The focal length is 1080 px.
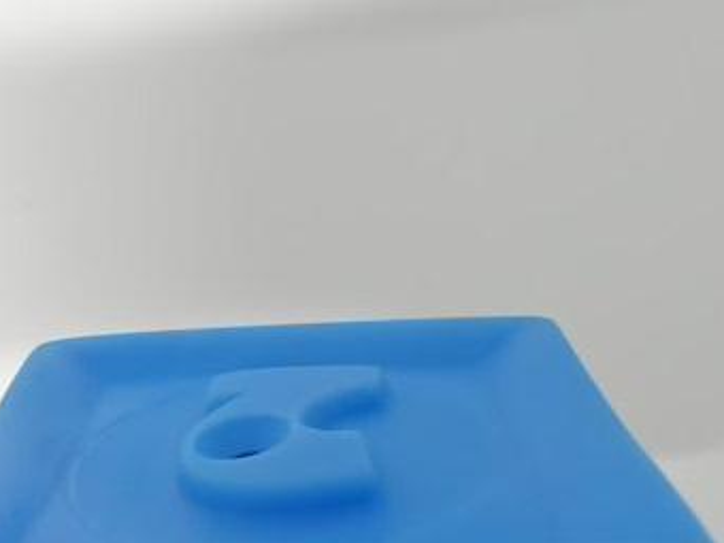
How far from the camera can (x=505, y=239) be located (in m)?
0.168

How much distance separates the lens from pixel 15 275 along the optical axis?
6.57 inches

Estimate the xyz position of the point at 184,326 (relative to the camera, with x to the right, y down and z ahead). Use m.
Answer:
(-0.028, 0.009, 0.169)

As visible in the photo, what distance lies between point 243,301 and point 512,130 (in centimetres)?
4.8

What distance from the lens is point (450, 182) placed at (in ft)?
0.542

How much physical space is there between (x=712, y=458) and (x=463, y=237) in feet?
0.182

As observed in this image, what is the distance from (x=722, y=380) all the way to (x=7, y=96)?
0.390 ft

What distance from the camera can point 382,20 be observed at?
16.0 cm

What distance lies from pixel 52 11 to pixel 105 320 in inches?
1.84

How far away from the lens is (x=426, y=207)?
166 mm

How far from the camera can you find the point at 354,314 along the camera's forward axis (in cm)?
16.9

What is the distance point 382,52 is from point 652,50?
3.9 cm

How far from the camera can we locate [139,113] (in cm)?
16.2

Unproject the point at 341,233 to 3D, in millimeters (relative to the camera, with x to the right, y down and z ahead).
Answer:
(-3, -6, 167)

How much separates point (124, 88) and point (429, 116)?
0.045 metres

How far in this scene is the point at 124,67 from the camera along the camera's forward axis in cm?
16.0

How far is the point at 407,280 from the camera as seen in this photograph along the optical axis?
0.168m

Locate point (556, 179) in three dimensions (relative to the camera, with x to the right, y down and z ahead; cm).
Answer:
(2.9, -1.4, 16.6)
